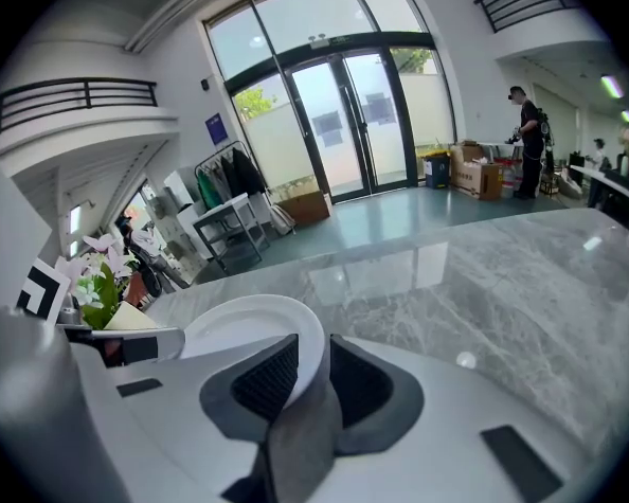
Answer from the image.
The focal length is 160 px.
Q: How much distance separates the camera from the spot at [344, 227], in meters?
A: 1.94 metres
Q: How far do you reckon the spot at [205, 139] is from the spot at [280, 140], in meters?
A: 1.20 metres
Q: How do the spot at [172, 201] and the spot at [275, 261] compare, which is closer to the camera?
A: the spot at [275, 261]
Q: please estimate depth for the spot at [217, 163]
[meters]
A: 2.08 metres
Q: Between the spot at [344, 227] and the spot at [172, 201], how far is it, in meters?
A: 2.90 metres
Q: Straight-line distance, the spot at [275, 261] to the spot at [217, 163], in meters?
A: 1.82 metres
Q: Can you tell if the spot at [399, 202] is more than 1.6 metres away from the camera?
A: yes
